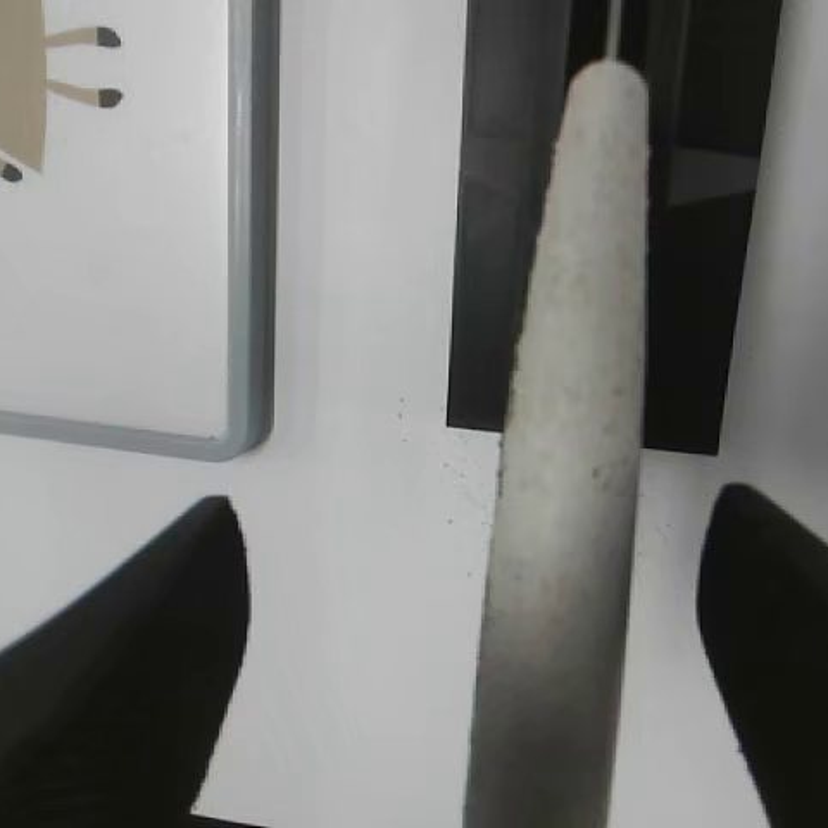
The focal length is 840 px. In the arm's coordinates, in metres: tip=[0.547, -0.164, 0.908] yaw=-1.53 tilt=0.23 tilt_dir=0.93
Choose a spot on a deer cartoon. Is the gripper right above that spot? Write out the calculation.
Deer cartoon: pixel (11, 85)
Going straight down, the gripper lands at: (549, 348)
Offset right in the image ≈ -0.154 m
Offset up in the image ≈ 0.072 m
Image right, in the arm's axes = (cos(yaw), sin(yaw)) = (cos(-1.53), sin(-1.53)) = (0.041, -0.999)
Image up, in the arm's axes = (-sin(yaw), cos(yaw)) = (0.999, 0.041)
Move = offset right × image right + offset up × image up = -0.154 × (0.041, -0.999) + 0.072 × (0.999, 0.041) = (0.066, 0.157) m
Goal = tip + move = (0.547, -0.164) + (0.066, 0.157) = (0.613, -0.007) m
Length of the move = √(0.066² + 0.157²) = 0.170 m
Lined up (within 0.02 m)? 0.170 ≥ 0.02, so no
